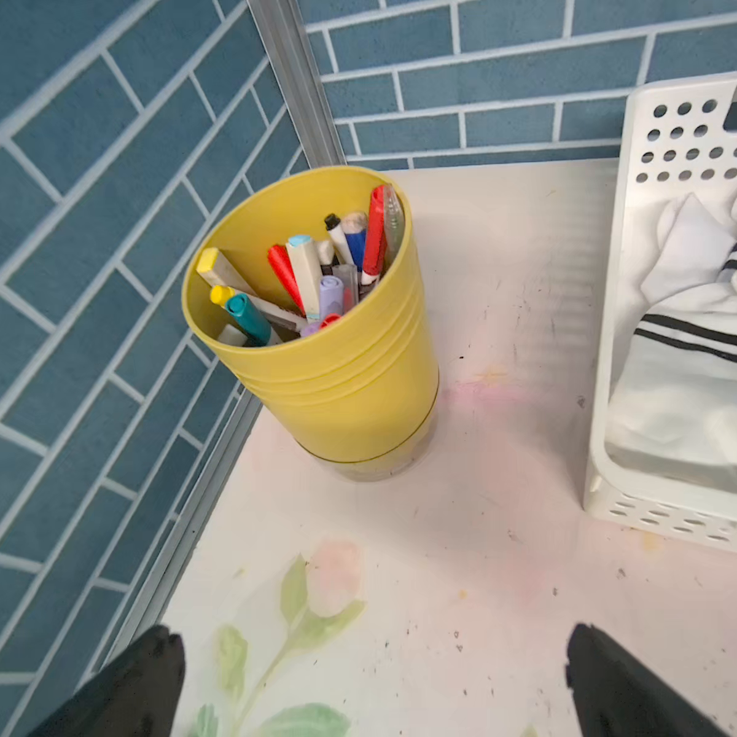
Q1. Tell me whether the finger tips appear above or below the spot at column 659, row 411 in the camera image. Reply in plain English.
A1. In the camera image, the finger tips are below the spot at column 659, row 411.

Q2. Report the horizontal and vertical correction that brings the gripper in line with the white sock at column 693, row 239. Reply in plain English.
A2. To face the white sock at column 693, row 239 head-on, the hand should translate 9.7in right and 1.8in up.

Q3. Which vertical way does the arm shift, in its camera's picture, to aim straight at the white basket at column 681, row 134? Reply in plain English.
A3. To aim directly at the white basket, the end effector must shift, in its own camera frame, up.

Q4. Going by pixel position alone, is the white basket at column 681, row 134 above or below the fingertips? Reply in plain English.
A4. The white basket at column 681, row 134 appears above the fingertips in the photo.

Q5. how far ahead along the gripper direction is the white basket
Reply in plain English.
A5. The approach depth from the fingertips to the white basket is about 11.8in.

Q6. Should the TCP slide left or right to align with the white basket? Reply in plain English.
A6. With the gripper as reference, the white basket sits to the right.

